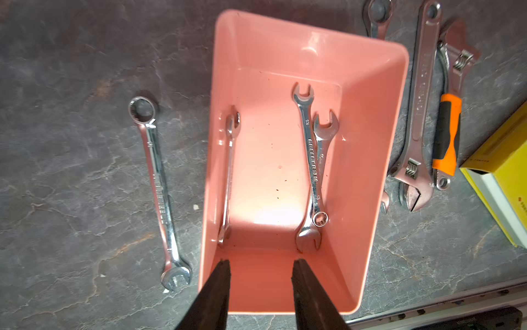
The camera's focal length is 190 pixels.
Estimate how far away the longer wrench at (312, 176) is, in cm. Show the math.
True size: about 15.8 cm
Opposite edges: (303, 96), (318, 226)
Size in pixels = sqrt((318 - 303)^2 + (226 - 96)^2) = 131 px
Distance from the camera = focal length * true size / size in pixels = 190 * 15.8 / 131 = 22.9 cm
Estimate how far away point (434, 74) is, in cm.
24.8
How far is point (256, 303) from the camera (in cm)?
17.5
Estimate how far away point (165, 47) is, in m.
0.206
